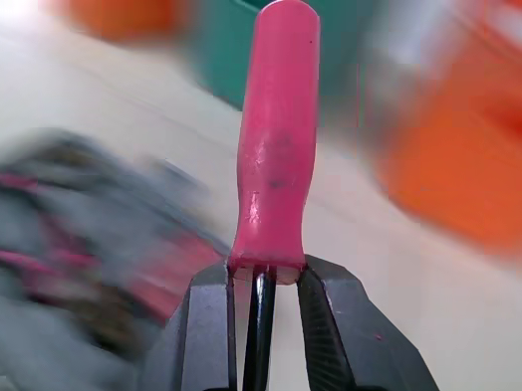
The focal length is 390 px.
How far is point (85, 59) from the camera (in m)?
0.397
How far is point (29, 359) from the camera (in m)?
0.183
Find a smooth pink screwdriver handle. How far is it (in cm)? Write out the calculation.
Location: (276, 146)
Edge pixels: (240, 136), (315, 143)
Span in pixels = √((315 − 240)² + (143 − 136)²) = 75 px
Physical span ≈ 2.0 cm
Distance = focal length × physical span ÷ span in pixels = 390 × 2.0 ÷ 75 = 10.4 cm
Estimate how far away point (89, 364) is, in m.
0.187
